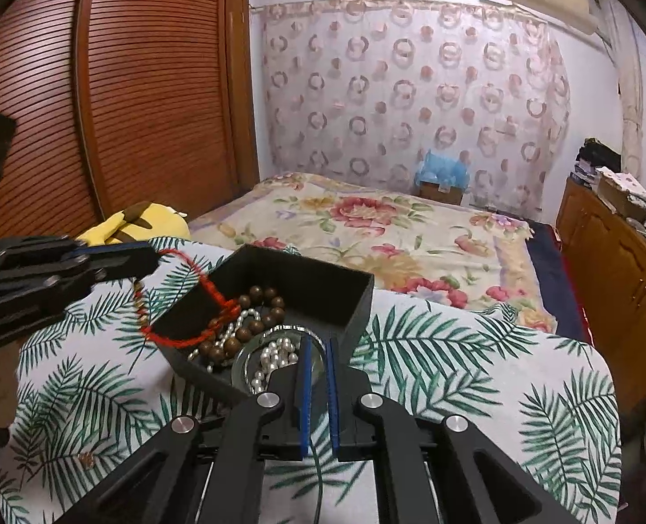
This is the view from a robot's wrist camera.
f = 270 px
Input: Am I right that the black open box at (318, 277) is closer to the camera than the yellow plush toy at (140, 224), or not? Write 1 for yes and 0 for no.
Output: 1
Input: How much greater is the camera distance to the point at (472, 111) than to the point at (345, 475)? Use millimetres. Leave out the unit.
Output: 1329
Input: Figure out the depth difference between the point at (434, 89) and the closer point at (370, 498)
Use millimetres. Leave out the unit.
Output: 1371
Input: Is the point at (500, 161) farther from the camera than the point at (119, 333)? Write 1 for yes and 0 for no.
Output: 1
